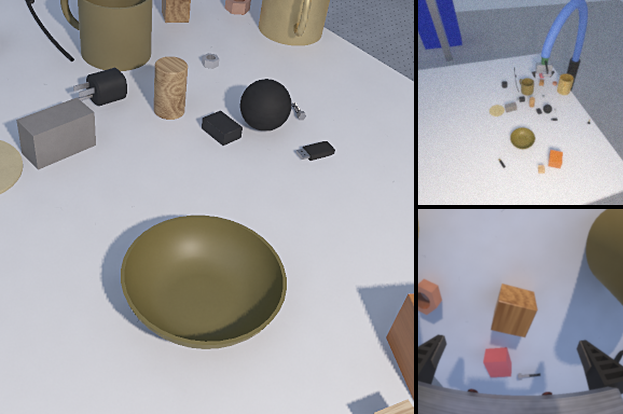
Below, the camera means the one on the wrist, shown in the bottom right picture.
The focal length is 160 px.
In this image, the depth of the nut near (421,301) is roughly 0.164 metres.
Of the block near (498,362) and the spot at (499,275), the more remote from the camera is the block near (498,362).
Depth-wise, of the bolt near (527,375) and the cube near (514,311), the nearer is the cube.
Judging by eye, the spot at (424,310) is 0.160 metres from the camera.
Between the spot at (526,224) and the spot at (447,303), the nearer to the camera turns out to be the spot at (526,224).
